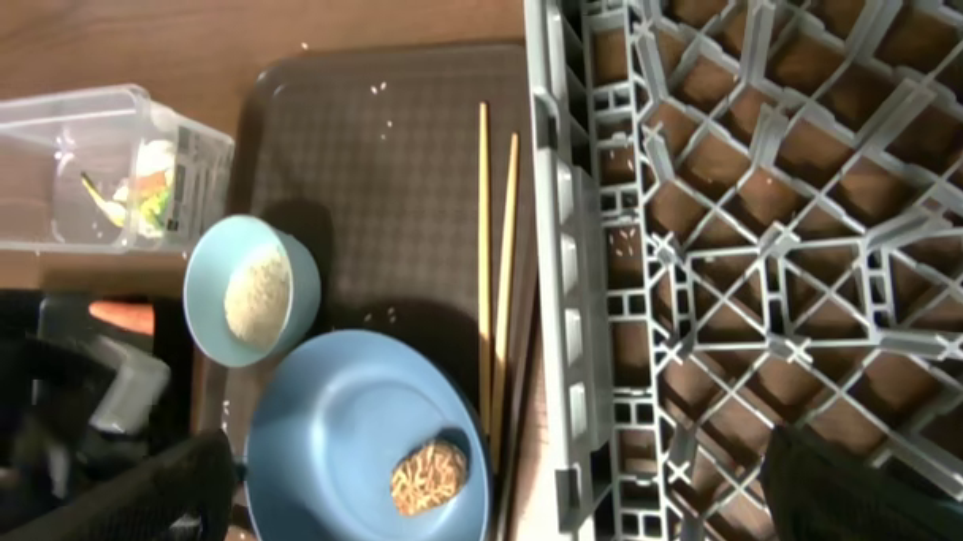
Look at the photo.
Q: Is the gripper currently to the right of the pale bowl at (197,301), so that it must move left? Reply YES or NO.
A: YES.
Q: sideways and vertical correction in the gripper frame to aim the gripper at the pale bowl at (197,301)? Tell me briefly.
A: Shift 260 mm to the left and 123 mm down.
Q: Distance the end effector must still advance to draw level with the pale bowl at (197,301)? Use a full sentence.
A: The along-axis distance from the fingertips to the pale bowl at (197,301) works out to 312 mm.
